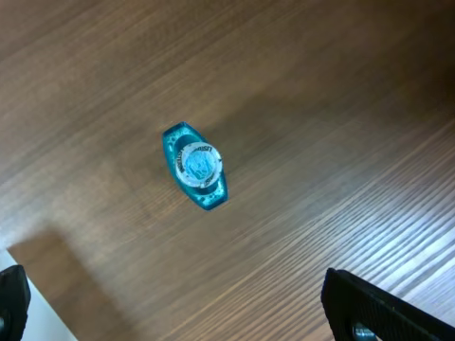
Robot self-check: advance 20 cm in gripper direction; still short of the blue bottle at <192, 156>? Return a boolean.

False

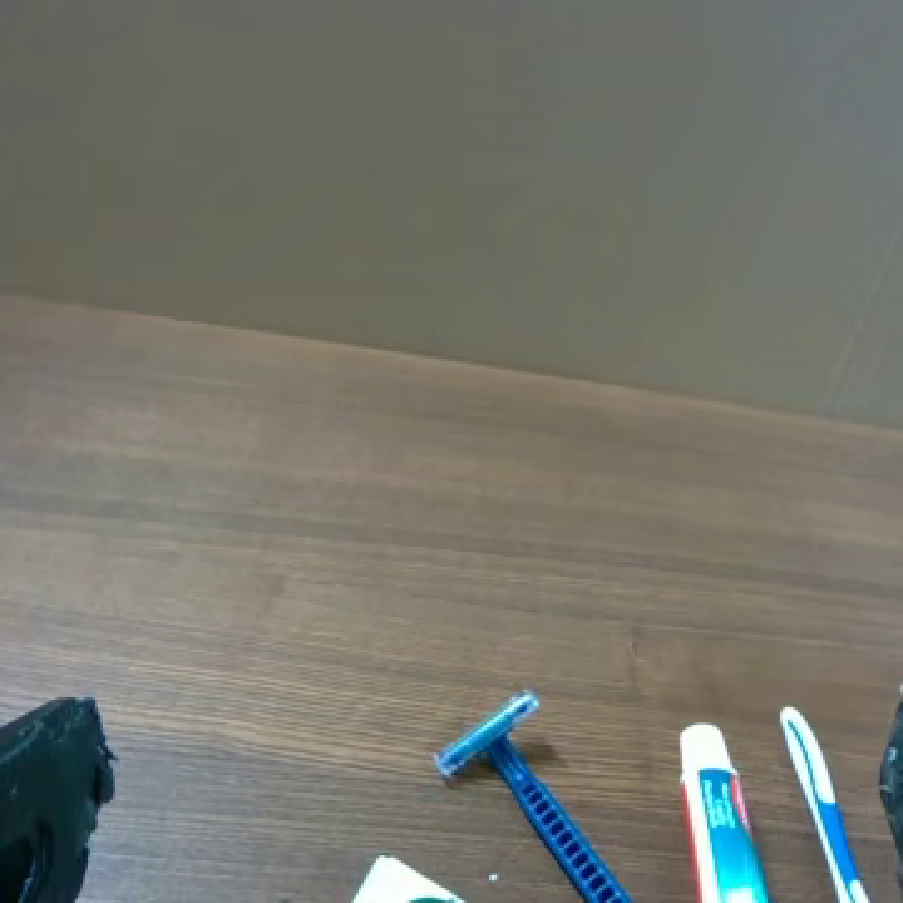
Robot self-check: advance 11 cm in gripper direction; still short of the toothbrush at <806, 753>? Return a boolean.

True

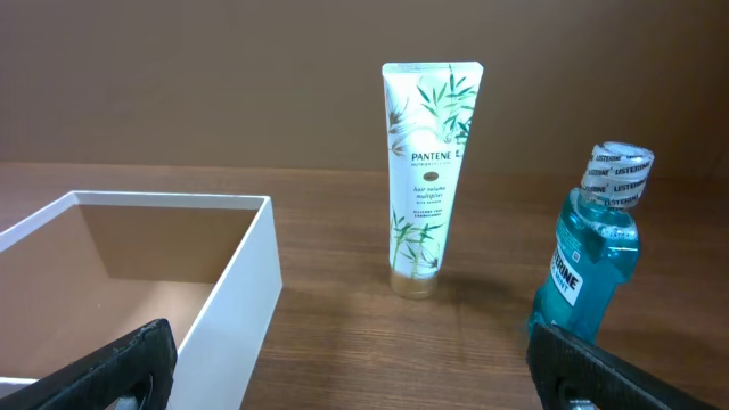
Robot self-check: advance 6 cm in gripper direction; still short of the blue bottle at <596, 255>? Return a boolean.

True

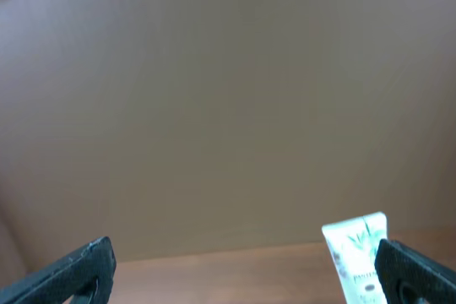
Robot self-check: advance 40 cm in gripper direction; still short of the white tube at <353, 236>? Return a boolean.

False

